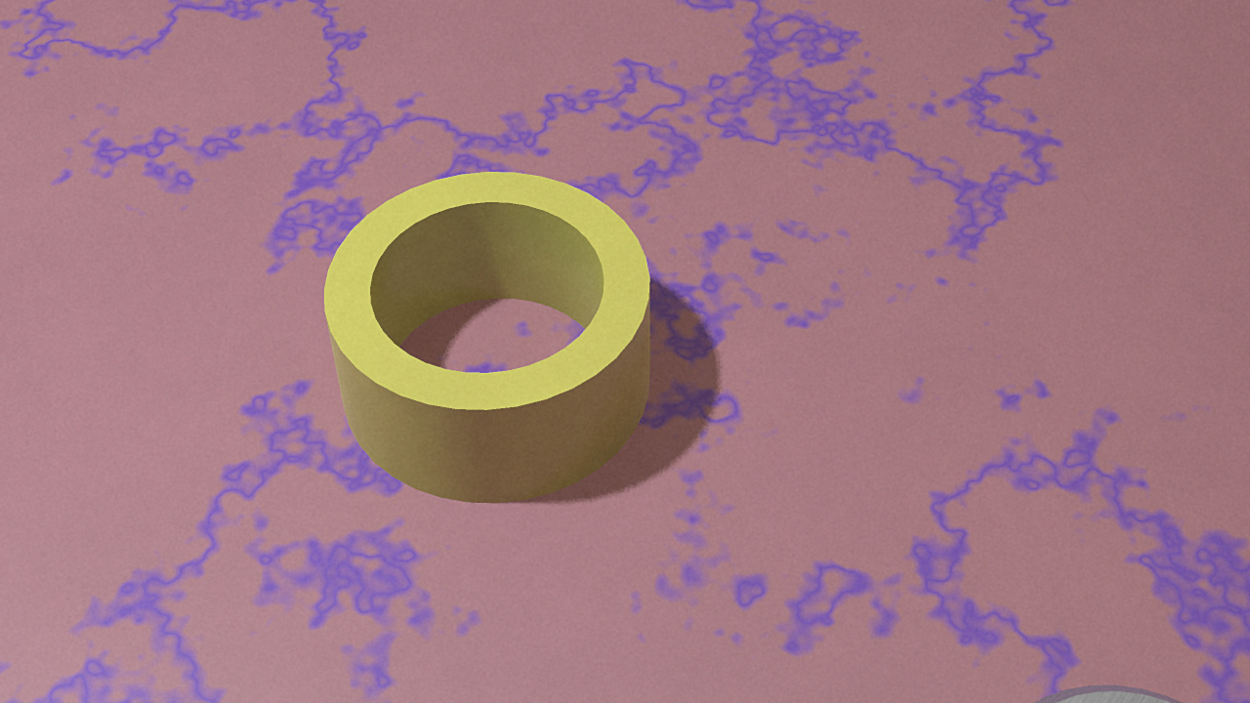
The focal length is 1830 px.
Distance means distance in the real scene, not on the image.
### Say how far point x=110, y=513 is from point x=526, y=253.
I get 16.4cm.

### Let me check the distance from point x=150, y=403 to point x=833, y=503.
Straight line: 23.4cm.

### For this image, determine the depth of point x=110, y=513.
I'd say 59.6cm.

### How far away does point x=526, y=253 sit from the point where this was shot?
63.7cm, roughly.

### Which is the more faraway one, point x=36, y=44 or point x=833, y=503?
Probably point x=36, y=44.

